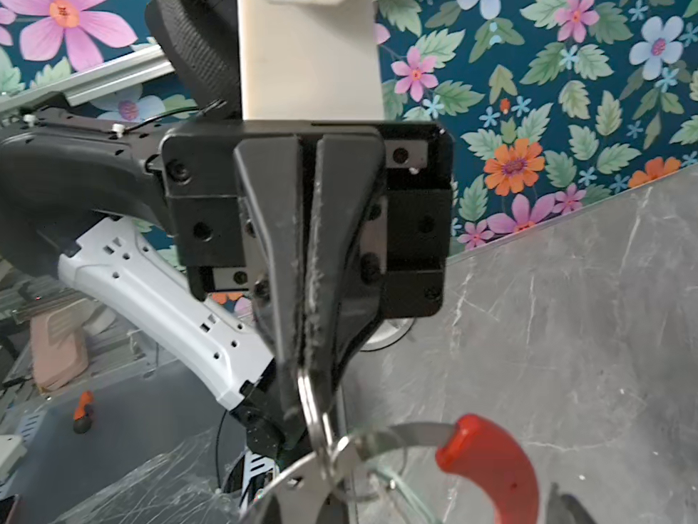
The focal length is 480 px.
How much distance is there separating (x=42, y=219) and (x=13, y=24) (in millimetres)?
315

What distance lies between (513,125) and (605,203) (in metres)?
0.19

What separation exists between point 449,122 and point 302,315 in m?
0.66

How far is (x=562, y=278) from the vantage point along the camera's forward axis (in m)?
0.64

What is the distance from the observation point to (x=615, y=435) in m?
0.46

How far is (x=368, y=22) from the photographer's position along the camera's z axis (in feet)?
0.51

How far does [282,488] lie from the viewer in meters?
0.11

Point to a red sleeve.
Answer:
[495, 482]

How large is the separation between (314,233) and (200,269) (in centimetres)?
7.9

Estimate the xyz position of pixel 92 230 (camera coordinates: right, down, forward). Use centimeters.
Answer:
(-22.0, -2.7, 45.5)

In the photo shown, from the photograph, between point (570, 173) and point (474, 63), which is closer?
point (474, 63)

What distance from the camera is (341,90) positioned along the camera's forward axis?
167 millimetres

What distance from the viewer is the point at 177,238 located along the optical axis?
18.4cm

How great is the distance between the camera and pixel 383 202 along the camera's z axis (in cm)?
16.6

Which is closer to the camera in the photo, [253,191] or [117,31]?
[253,191]

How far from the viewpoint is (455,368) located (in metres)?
0.59

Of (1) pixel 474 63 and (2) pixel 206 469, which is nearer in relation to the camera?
(2) pixel 206 469

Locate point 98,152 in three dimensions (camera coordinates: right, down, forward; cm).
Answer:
(-15.4, -6.5, 32.3)
